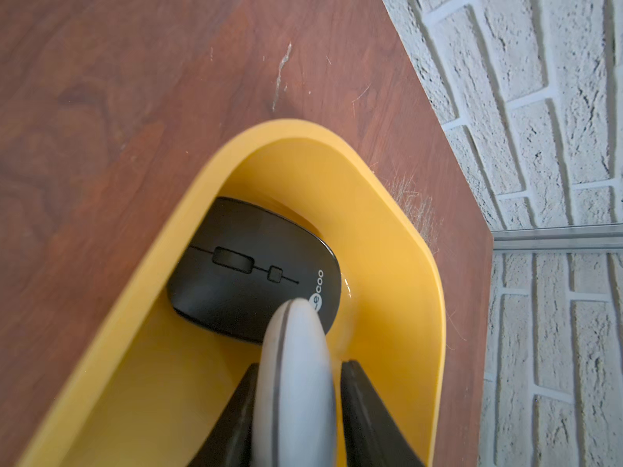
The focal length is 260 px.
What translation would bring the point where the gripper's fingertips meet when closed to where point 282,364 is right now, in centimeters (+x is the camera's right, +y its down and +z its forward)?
(-0.6, -1.6, -2.5)

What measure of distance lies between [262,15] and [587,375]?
58.3 cm

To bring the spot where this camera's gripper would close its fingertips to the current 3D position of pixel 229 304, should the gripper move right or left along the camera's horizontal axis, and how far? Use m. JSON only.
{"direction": "left", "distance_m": 0.032}

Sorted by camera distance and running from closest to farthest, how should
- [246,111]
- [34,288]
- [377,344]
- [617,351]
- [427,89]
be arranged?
[34,288]
[246,111]
[377,344]
[427,89]
[617,351]

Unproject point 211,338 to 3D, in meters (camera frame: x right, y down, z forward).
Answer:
(-0.048, 0.047, 0.125)

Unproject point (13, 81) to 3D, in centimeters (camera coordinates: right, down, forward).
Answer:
(-10.0, -4.8, 8.5)

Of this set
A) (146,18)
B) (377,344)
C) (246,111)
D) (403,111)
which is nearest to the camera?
(146,18)

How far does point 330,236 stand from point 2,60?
14.3 cm

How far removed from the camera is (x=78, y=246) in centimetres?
9.4

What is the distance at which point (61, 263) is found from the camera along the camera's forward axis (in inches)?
3.56

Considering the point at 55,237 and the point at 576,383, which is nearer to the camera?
the point at 55,237

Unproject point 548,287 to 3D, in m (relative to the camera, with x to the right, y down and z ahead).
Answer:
(0.420, 0.089, 0.474)

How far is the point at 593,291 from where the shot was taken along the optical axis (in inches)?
17.07

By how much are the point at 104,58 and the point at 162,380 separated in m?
0.13

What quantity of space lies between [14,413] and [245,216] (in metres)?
0.10

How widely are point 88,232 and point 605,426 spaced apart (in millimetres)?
590

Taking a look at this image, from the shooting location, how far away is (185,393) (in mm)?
115

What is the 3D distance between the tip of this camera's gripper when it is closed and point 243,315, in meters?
0.04

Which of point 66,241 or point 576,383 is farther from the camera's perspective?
point 576,383

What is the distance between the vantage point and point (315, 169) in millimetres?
108

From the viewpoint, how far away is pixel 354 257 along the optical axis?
0.541ft

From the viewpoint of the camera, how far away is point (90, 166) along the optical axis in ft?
0.32

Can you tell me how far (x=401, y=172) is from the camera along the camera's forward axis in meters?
0.28

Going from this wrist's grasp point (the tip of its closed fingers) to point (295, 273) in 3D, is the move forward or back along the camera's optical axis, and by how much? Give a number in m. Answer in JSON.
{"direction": "forward", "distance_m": 0.028}

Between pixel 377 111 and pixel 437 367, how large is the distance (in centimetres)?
20.7

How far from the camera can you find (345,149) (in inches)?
3.97
